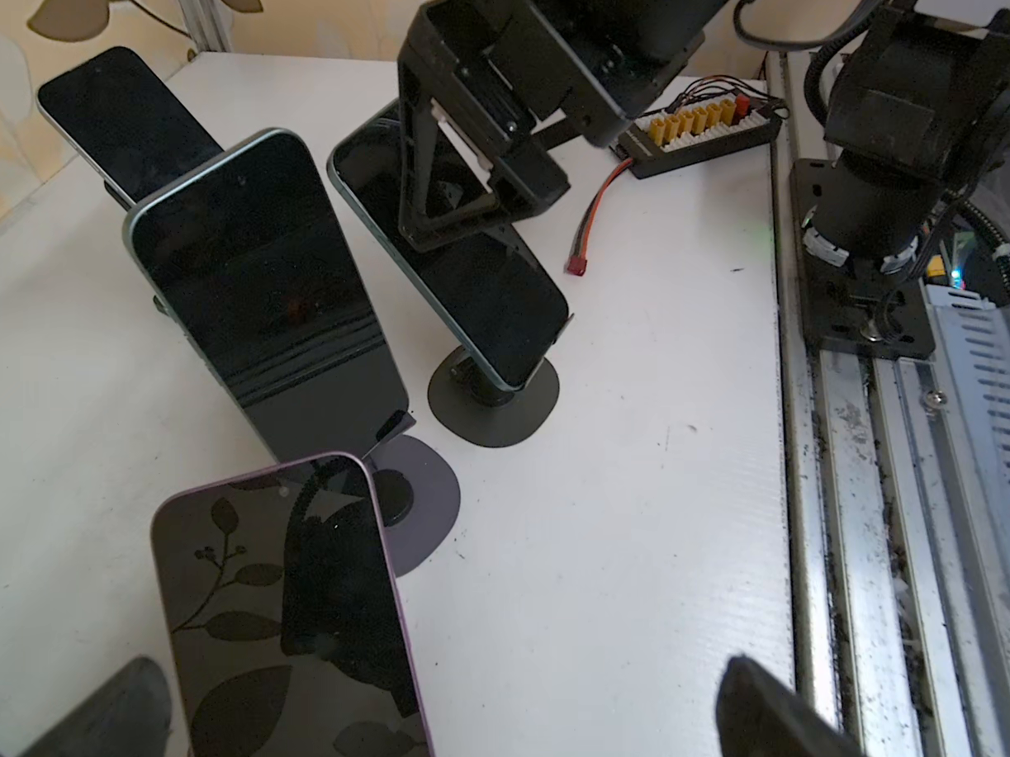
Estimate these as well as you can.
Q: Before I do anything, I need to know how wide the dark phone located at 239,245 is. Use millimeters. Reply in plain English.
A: A gripper closing on the dark phone located at 239,245 needs an opening of about 69 mm.
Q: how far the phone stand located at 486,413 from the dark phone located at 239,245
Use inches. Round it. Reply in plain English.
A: The distance from the phone stand located at 486,413 to the dark phone located at 239,245 is 8 in.
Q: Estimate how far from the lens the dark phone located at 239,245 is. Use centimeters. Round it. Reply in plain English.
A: From the lens, the dark phone located at 239,245 is about 20 cm away.
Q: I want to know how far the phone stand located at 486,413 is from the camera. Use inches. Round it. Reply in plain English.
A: The range from the camera to the phone stand located at 486,413 is 14 in.
